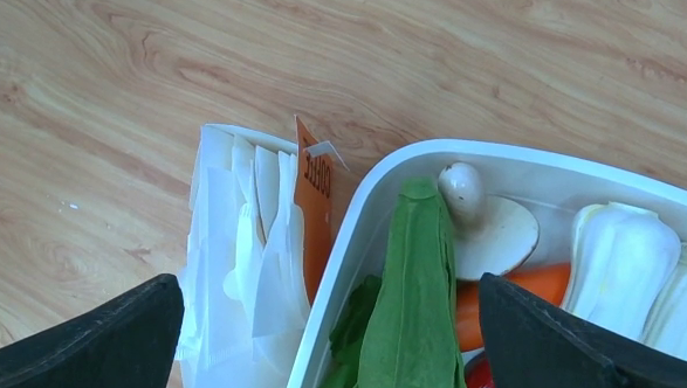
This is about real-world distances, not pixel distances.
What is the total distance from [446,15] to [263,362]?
298 mm

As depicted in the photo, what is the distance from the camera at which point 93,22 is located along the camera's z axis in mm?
448

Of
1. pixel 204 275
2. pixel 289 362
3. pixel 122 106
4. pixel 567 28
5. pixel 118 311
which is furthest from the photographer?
pixel 122 106

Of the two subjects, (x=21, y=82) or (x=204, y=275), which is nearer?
(x=204, y=275)

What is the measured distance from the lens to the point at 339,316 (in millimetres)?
342

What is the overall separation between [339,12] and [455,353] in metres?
0.283

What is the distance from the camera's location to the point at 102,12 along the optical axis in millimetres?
448

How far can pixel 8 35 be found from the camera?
0.457 meters

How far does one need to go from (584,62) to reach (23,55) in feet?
1.564

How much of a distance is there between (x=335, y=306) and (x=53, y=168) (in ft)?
0.942

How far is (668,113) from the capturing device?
1.237 feet

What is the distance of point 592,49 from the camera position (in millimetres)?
391

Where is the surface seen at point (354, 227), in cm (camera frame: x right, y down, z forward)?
(0.6, 2.1, 30.9)

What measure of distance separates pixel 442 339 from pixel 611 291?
0.100 m

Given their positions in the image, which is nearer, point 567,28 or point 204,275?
point 204,275

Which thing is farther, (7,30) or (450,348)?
(7,30)

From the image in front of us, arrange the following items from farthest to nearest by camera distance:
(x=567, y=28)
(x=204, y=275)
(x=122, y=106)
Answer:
(x=122, y=106) > (x=567, y=28) > (x=204, y=275)

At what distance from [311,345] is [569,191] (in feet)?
0.635

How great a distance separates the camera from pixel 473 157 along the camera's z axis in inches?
12.39

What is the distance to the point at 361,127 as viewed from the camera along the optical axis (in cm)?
40.4

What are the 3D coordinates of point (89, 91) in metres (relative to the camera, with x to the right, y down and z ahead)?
(-0.223, -0.089, 0.439)

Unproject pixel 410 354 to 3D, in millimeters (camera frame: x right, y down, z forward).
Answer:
(40, 96, 295)

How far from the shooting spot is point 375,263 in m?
0.368
